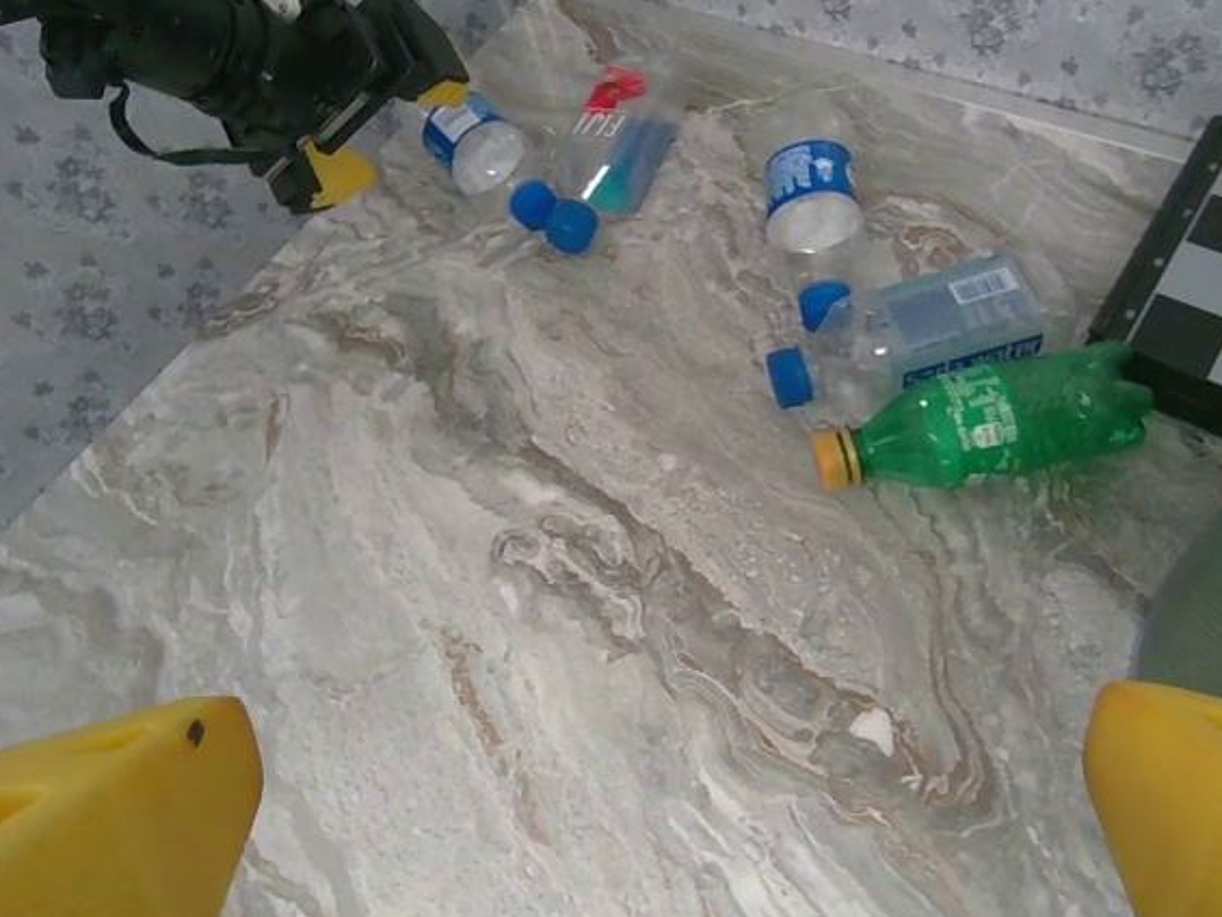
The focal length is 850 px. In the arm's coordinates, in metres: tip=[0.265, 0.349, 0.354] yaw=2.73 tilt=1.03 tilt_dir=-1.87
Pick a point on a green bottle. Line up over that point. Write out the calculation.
Green bottle: at (993, 422)
Going straight down, the gripper lands at: (811, 902)
Offset right in the picture ≈ 0.110 m
Offset up in the picture ≈ 0.193 m
Picture right, in the arm's axes = (cos(yaw), sin(yaw)) = (cos(2.73), sin(2.73)) = (-0.916, 0.400)
Picture up, in the arm's axes = (-sin(yaw), cos(yaw)) = (-0.400, -0.916)
Move = offset right × picture right + offset up × picture up = 0.110 × (-0.916, 0.400) + 0.193 × (-0.400, -0.916) = (-0.178, -0.133) m
Goal = tip + move = (0.265, 0.349) + (-0.178, -0.133) = (0.087, 0.216) m
Length of the move = √((-0.178)² + (-0.133)²) = 0.222 m
Lined up already (within 0.02 m)? 0.222 ≥ 0.02, so no
